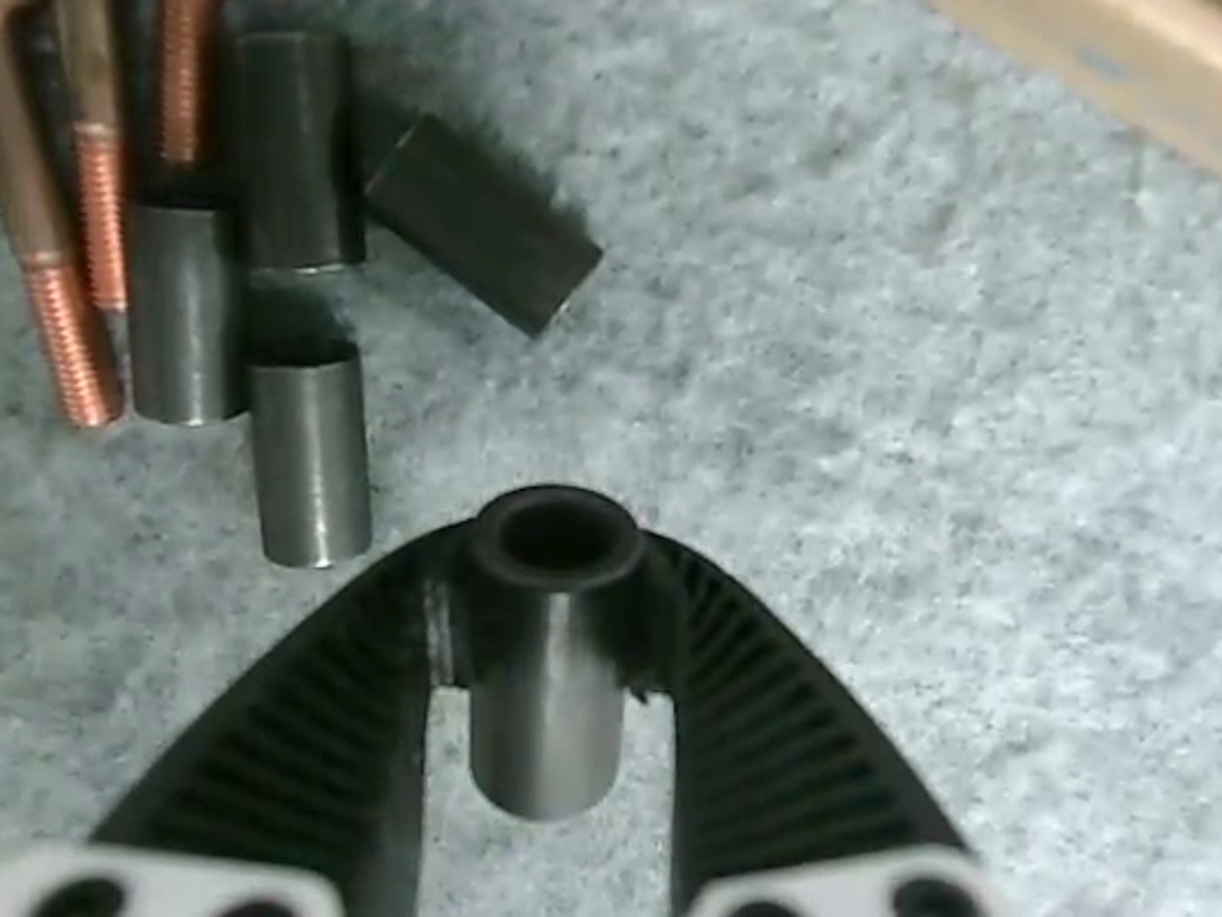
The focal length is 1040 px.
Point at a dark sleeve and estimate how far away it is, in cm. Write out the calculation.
Pixel: (547, 698)
Edge pixels: (562, 489), (562, 818)
Span in pixels = 818 - 489 = 329 px
Real span ≈ 3.9 cm
Distance from the camera = focal length × real span / span in pixels = 1040 × 3.9 / 329 = 12.3 cm
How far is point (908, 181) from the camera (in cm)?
15.9
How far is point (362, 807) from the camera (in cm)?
8.6
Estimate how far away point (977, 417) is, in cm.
16.8
